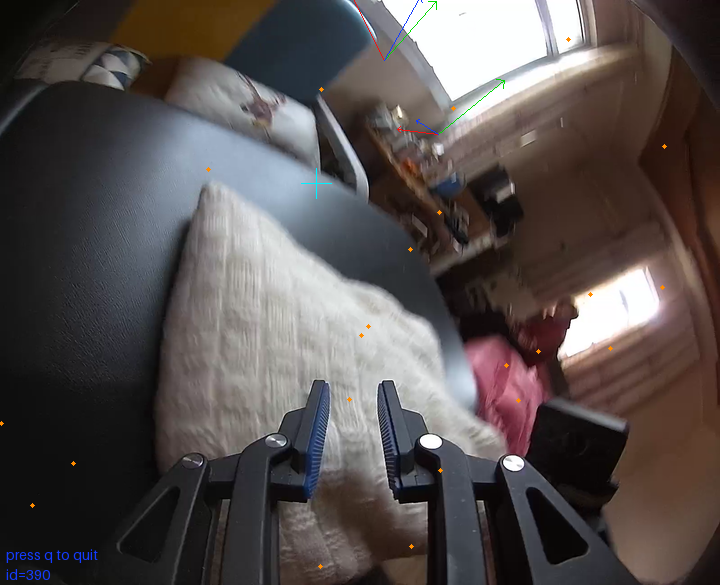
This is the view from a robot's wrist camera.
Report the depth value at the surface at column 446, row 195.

The depth is 1.78 m.

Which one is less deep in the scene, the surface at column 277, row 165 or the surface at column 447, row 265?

The surface at column 277, row 165 sits closer.

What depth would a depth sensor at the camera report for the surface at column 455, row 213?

Looks like 1.61 m.

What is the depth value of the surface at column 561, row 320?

That's 1.68 m.

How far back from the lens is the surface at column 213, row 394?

About 0.12 m from the camera.

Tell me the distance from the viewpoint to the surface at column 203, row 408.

Depth: 0.11 m.

